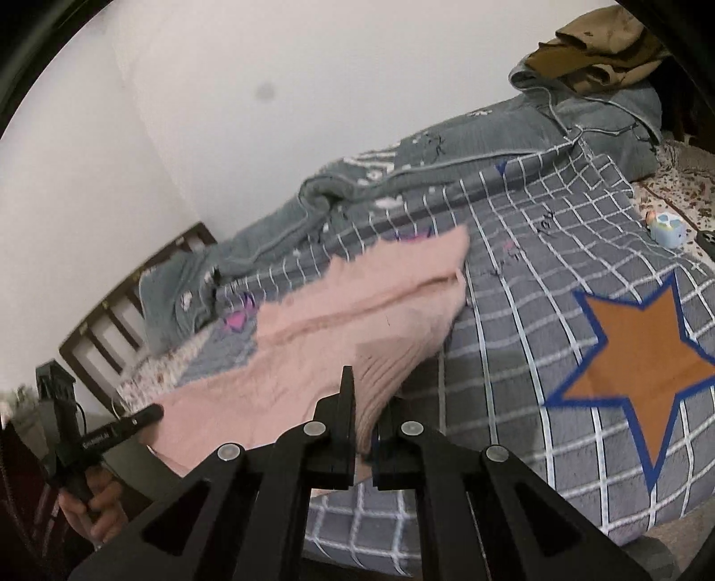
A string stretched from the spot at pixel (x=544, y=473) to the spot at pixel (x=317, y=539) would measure 212 mm.
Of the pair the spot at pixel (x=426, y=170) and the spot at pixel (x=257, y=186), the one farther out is the spot at pixel (x=257, y=186).
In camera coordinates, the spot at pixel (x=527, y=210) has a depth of 390 mm.
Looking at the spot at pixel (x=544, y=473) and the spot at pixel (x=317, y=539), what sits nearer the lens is the spot at pixel (x=544, y=473).
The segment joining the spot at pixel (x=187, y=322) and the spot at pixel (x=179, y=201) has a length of 780 mm.
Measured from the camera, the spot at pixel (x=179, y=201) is 1151 mm away.
